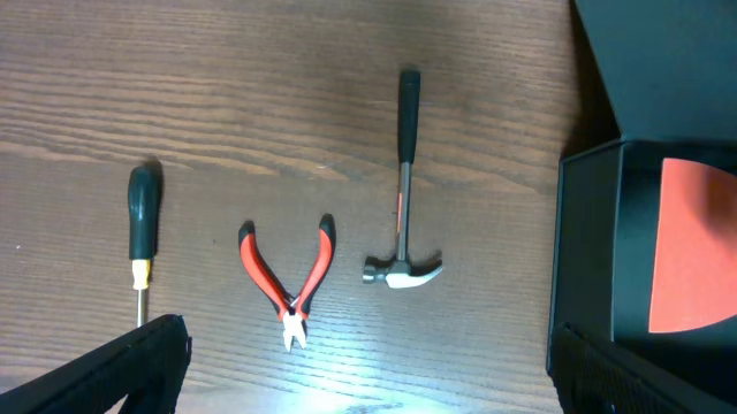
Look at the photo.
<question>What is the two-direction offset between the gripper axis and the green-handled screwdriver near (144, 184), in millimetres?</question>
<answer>183 mm left, 44 mm down</answer>
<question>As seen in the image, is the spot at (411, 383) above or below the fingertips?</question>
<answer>below</answer>
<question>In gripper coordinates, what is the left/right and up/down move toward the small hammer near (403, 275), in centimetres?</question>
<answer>2.7 cm right, 11.1 cm down</answer>
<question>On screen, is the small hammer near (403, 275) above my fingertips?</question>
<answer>yes</answer>
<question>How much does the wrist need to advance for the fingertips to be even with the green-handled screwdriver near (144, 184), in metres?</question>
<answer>0.207 m</answer>
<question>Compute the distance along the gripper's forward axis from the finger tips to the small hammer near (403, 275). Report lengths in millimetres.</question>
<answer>178 mm</answer>
